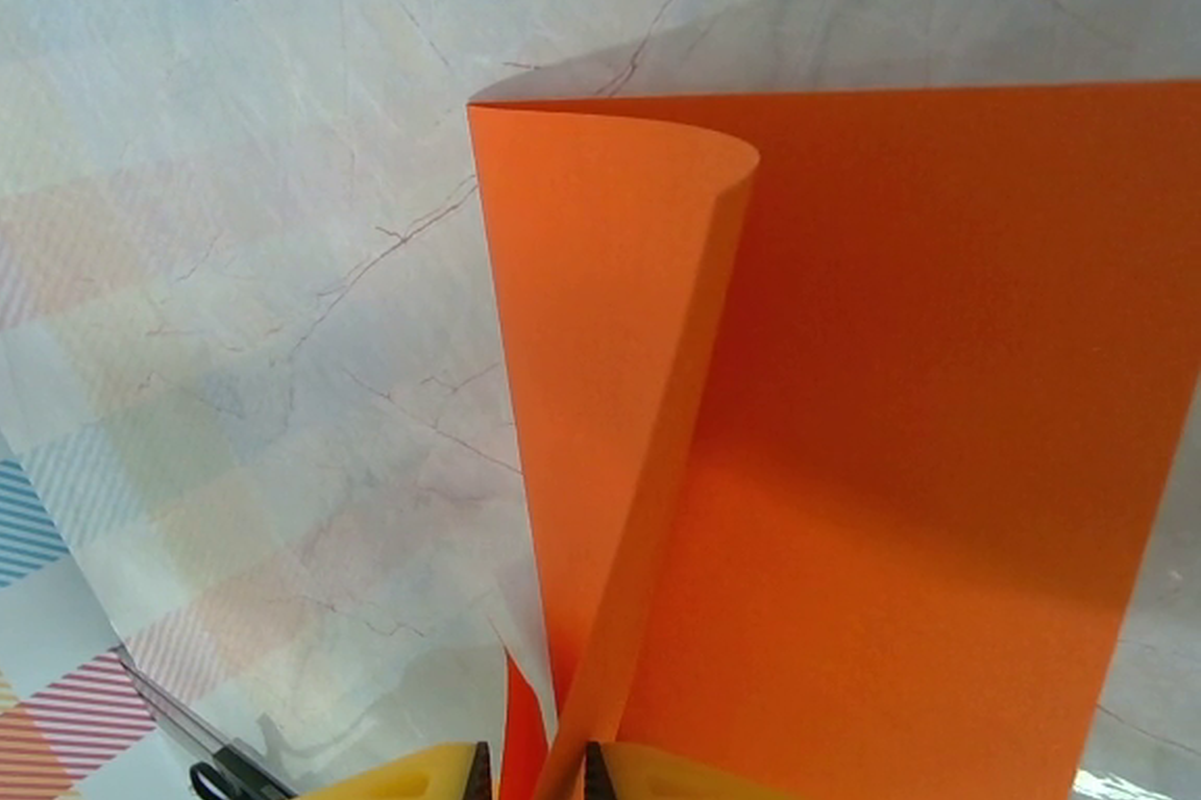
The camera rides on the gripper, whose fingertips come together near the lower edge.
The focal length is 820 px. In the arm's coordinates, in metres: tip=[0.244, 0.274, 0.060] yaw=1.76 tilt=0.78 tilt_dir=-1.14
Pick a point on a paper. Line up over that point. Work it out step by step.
Paper: pixel (897, 544)
Where the gripper would land: (753, 576)
Error right in the picture ≈ 0.017 m
Error up in the picture ≈ 0.015 m
Picture right, in the arm's axes = (cos(yaw), sin(yaw)) = (cos(1.76), sin(1.76)) = (-0.188, 0.982)
Picture up, in the arm's axes = (-sin(yaw), cos(yaw)) = (-0.982, -0.188)
Move = error right × picture right + error up × picture up = 0.017 × (-0.188, 0.982) + 0.015 × (-0.982, -0.188) = (-0.018, 0.014) m
Target = tip + move = (0.244, 0.274) + (-0.018, 0.014) = (0.226, 0.288) m
Distance to move = √((-0.018)² + 0.014²) = 0.023 m
Lined up before moving (within 0.02 m)? 0.023 ≥ 0.02, so no
